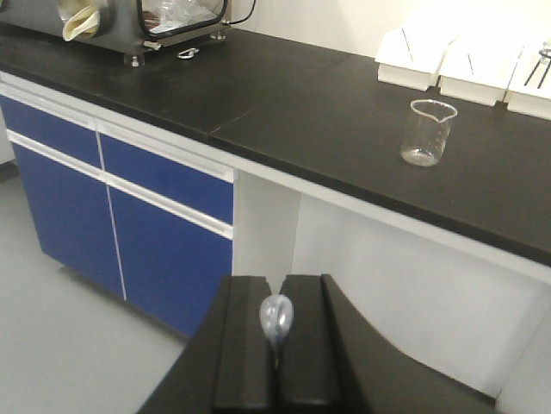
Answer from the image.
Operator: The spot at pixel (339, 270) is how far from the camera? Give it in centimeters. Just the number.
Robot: 127.6
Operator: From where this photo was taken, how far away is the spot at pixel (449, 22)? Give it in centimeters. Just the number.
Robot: 119.1
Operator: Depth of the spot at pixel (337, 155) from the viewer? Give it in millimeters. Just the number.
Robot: 770
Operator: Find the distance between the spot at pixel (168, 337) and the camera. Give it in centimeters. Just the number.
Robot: 132.1
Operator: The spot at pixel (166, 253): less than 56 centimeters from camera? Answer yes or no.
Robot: No
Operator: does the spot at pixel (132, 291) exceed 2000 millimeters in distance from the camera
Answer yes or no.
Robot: No
